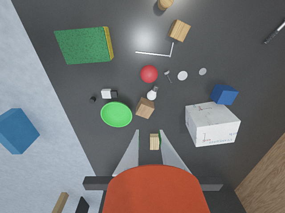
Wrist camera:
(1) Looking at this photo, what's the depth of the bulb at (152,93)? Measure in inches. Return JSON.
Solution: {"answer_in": 12.8}
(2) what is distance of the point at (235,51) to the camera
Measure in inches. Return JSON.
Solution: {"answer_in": 11.3}
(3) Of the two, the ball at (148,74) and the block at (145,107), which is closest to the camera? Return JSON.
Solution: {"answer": "ball"}
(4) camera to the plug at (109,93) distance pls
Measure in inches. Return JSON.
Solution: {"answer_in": 13.1}
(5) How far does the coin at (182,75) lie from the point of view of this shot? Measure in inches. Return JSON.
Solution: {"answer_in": 12.5}
